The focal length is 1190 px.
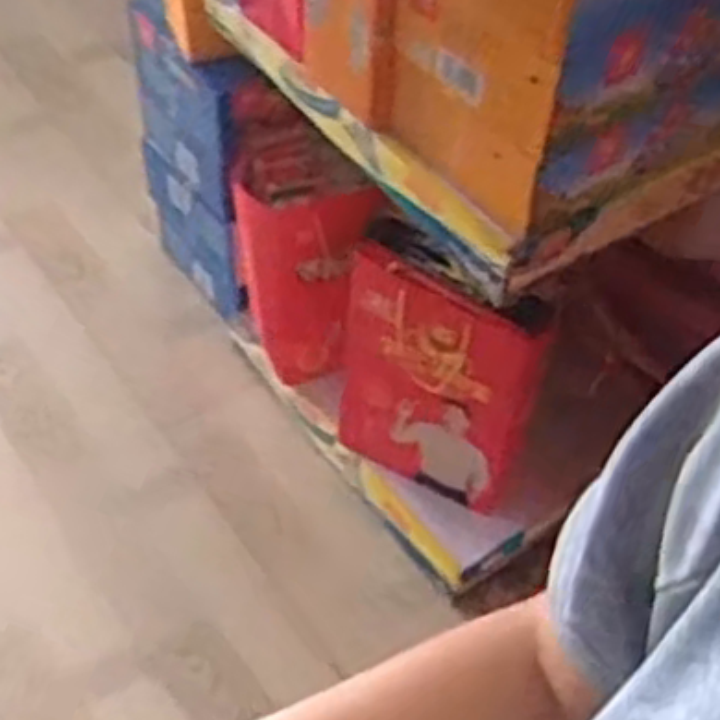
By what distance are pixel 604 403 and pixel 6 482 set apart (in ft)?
2.809

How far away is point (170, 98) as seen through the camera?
152.8cm

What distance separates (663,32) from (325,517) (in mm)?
887

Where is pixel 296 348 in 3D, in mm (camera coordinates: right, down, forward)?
(-89, -17, 1659)

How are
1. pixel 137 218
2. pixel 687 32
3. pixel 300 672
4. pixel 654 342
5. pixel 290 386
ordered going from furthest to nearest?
pixel 137 218
pixel 290 386
pixel 300 672
pixel 654 342
pixel 687 32

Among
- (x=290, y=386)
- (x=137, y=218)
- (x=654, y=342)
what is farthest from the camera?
(x=137, y=218)

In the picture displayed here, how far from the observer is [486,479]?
60.19 inches

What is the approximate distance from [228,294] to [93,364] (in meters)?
0.232

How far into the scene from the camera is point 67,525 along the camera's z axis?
1.678 m

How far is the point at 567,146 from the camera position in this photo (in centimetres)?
101.4

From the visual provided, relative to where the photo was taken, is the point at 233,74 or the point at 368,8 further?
the point at 233,74

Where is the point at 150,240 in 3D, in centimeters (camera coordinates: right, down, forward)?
(-32.9, -18.7, 185.4)

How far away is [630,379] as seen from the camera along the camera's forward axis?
4.589ft

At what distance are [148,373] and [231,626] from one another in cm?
40.7

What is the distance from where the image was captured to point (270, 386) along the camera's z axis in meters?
1.750

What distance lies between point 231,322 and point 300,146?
0.423m

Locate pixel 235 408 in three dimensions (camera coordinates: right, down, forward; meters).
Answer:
(-0.183, 0.072, 1.750)

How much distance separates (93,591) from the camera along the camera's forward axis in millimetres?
1636

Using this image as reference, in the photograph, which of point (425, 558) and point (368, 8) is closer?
point (368, 8)

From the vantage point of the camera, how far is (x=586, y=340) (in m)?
1.330

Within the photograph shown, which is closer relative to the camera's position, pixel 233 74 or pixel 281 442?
pixel 233 74

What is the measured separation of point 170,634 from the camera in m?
1.602

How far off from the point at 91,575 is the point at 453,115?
3.016 feet
